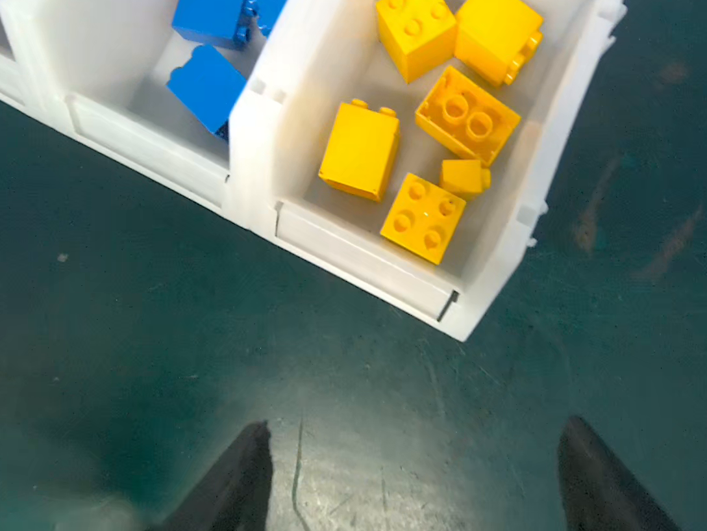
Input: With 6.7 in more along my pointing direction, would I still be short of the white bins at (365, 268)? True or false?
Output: false
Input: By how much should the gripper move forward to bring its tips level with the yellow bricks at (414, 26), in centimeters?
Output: 18.5 cm
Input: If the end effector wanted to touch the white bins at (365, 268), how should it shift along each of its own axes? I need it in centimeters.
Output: left: 1.8 cm, down: 3.0 cm and forward: 11.7 cm
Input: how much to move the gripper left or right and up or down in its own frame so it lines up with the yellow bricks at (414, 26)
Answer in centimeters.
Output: right: 0.6 cm and up: 6.7 cm
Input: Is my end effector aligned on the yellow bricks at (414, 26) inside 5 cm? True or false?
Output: false
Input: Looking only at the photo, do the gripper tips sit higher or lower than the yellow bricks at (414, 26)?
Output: lower
